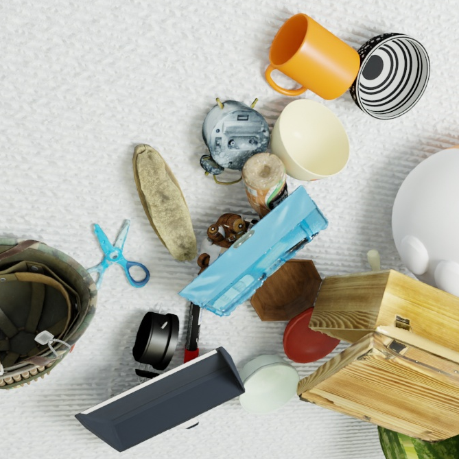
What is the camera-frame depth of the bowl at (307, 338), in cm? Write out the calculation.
Opposite edges: (313, 307), (295, 362)
True size across the line of sight ≈ 10.4 cm
Size in pixels = √((313 - 295)² + (362 - 307)²) = 58 px
Focal length ≈ 630 px
Distance from the camera = focal length · true size / size in pixels = 630 · 10.4 / 58 = 113.0 cm
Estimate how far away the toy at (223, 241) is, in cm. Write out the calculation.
Opposite edges: (198, 273), (257, 219)
True size across the line of sight ≈ 12.0 cm
Size in pixels = √((257 - 198)² + (273 - 219)²) = 80 px
Distance from the camera = focal length · true size / size in pixels = 630 · 12.0 / 80 = 94.5 cm
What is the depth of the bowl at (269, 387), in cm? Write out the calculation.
Opposite edges: (241, 379), (300, 379)
True size across the line of sight ≈ 10.5 cm
Size in pixels = 300 - 241 = 59 px
Distance from the camera = focal length · true size / size in pixels = 630 · 10.5 / 59 = 112.1 cm
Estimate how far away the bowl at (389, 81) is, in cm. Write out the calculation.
Opposite edges: (389, 33), (389, 119)
True size across the line of sight ≈ 12.3 cm
Size in pixels = 119 - 33 = 86 px
Distance from the camera = focal length · true size / size in pixels = 630 · 12.3 / 86 = 90.1 cm
